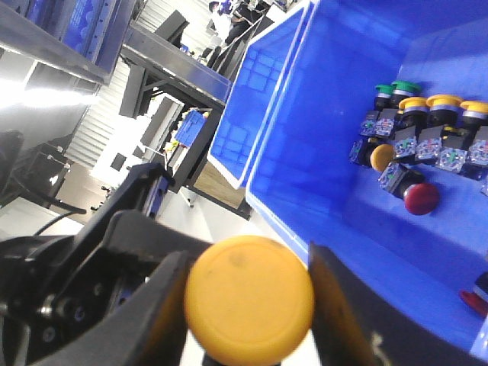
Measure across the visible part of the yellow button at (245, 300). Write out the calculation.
Actual span ≈ 3.5 cm
Endpoints: (185, 300), (313, 300)
Span in the image = 313 − 185 = 128 px
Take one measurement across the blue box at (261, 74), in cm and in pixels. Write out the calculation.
Actual span ≈ 31.1 cm
Endpoints: (223, 174), (283, 21)
Span in the image = √((283 − 223)² + (174 − 21)²) = 164 px
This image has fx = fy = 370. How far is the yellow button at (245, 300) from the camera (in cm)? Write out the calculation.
Depth = focal length × actual span / span in the image = 370 × 3.5 / 128 = 10.1 cm
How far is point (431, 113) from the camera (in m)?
0.42
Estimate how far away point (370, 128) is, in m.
0.53
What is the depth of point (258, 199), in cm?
50.7
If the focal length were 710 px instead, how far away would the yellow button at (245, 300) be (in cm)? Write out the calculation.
Depth = focal length × actual span / span in the image = 710 × 3.5 / 128 = 19.4 cm
